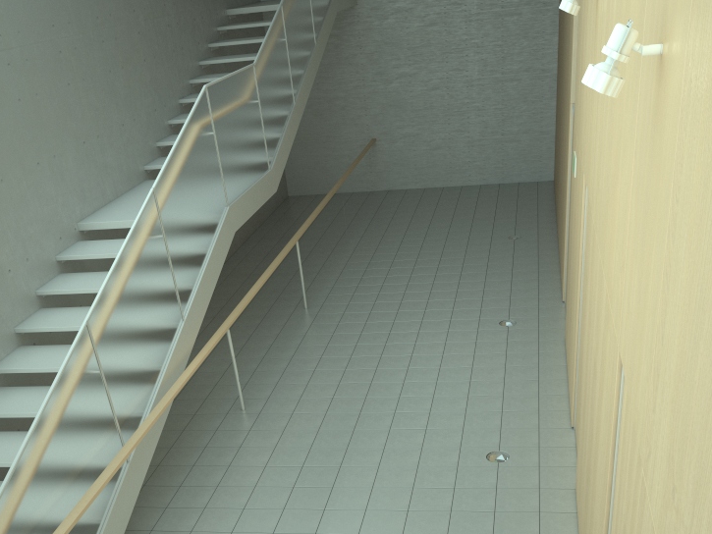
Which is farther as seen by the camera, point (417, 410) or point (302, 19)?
point (302, 19)

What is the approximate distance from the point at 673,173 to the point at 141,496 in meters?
5.39

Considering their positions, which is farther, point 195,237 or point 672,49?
point 195,237

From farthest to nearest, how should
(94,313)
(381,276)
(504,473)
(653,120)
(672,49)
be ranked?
(381,276)
(504,473)
(94,313)
(653,120)
(672,49)

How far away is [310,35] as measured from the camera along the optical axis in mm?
12007

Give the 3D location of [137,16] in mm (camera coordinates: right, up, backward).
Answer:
(-2414, 2630, -10611)

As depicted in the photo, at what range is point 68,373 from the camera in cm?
523

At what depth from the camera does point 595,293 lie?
4842mm

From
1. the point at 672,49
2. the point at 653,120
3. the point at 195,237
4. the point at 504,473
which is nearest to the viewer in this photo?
the point at 672,49

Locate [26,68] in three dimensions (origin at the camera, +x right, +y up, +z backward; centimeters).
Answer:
(-286, 162, -818)

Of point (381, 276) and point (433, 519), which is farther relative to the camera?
point (381, 276)

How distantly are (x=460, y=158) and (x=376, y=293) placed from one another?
543 centimetres

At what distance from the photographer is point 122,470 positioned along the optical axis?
18.8 ft

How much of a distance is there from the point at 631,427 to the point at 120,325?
3919mm

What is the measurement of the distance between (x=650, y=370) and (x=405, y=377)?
584 cm

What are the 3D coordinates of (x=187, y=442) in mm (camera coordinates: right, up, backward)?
(-1527, -1526, -7439)

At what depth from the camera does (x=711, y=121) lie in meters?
1.87

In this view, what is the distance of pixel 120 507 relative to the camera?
18.4 ft

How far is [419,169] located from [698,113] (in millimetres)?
13726

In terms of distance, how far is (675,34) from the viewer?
2.45 m

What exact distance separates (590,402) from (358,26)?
11.3 metres

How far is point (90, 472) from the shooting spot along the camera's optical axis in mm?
5325

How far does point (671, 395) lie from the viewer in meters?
2.13
